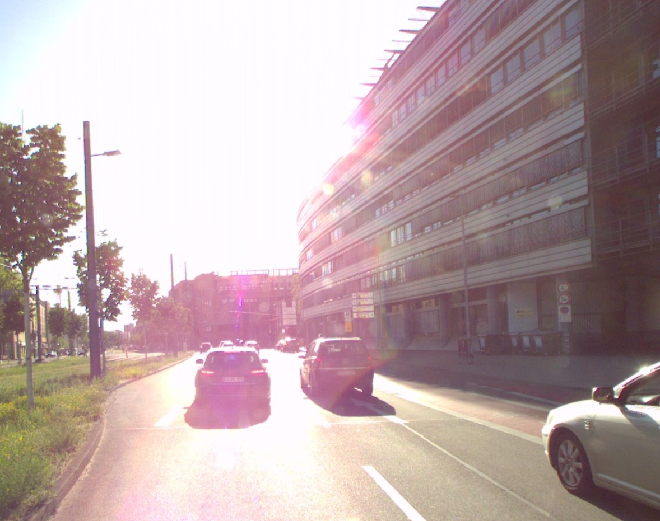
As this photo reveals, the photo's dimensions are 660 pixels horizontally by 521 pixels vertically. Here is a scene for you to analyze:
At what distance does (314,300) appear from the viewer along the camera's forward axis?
73838mm

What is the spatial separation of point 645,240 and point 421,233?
761 inches

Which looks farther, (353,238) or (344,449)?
(353,238)

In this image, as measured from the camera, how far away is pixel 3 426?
8404mm

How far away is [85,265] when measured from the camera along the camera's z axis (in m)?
21.2

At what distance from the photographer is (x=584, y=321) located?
35.9m

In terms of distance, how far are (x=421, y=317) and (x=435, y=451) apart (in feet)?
131

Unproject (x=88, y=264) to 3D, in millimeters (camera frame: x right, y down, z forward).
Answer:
(-8898, 75, 18858)

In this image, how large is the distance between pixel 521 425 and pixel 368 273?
4456 cm

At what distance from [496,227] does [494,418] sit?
87.7 feet

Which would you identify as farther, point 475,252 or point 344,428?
point 475,252

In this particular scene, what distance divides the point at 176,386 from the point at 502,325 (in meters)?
24.9

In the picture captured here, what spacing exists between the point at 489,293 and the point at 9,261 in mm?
31252

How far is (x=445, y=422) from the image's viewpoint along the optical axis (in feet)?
33.3

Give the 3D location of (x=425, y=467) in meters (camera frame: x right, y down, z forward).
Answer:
(1.10, 2.44, 6.49)

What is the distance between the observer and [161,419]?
33.3ft

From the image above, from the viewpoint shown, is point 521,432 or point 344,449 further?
point 521,432

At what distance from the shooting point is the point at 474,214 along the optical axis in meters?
37.9

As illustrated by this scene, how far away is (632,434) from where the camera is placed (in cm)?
476

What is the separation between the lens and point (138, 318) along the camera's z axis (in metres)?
32.2

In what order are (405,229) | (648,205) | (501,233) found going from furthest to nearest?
(405,229) > (501,233) > (648,205)

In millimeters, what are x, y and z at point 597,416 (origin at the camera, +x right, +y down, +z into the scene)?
(2354, 1422, 5279)

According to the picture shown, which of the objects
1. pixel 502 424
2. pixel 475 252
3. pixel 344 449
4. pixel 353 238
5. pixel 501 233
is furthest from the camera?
pixel 353 238
